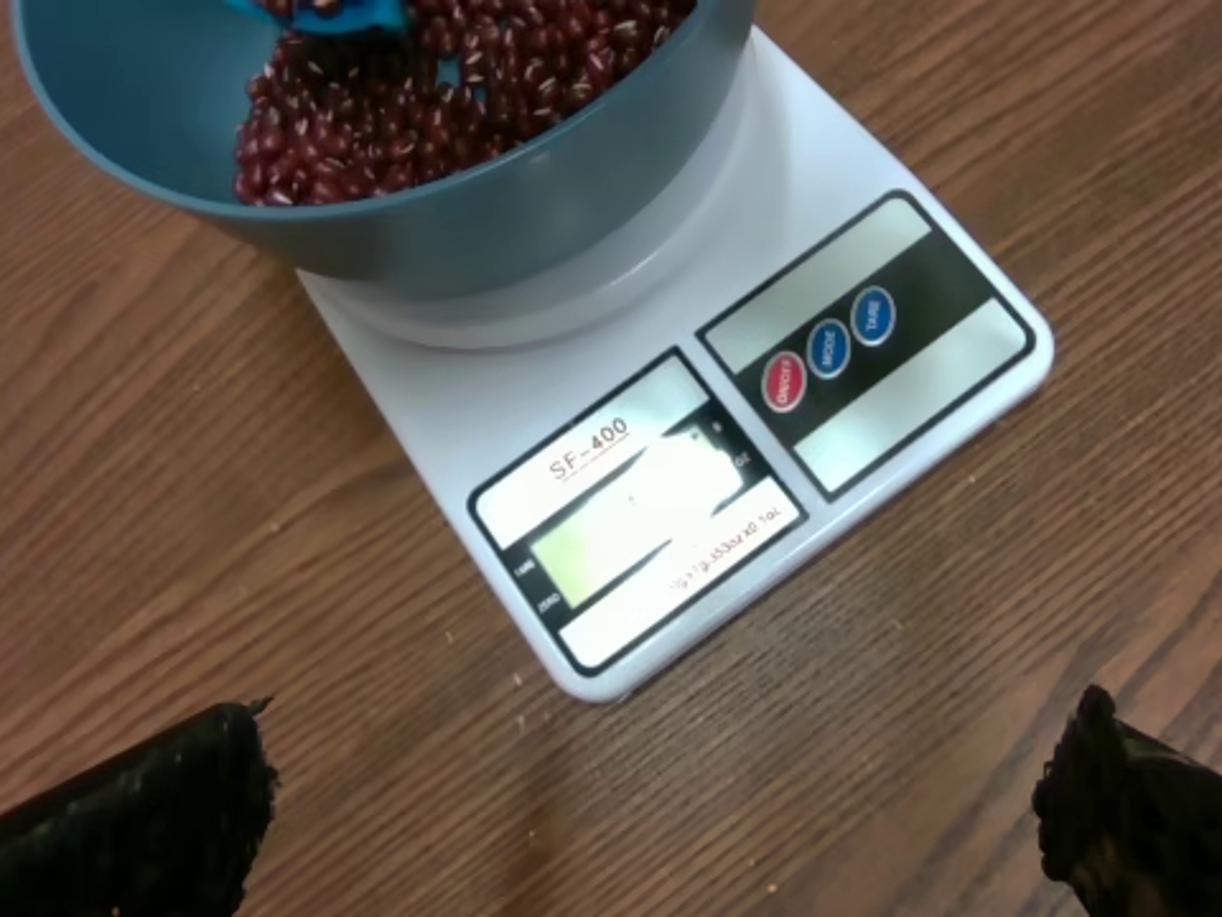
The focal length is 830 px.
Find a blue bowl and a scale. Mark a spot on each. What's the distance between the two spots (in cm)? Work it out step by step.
Blue bowl: at (141, 64), depth ≈ 19.7 cm
Scale: at (665, 408), depth ≈ 21.1 cm
Gap in the image plane ≈ 15.1 cm
Depth gap = 21.1 - 19.7 = 1.4 cm
Straight-line distance = √(gap in the image plane² + depth gap²) = √(15.1² + 1.4²) = 15.2 cm
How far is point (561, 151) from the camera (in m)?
0.145
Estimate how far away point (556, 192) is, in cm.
15.7
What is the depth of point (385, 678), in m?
0.221
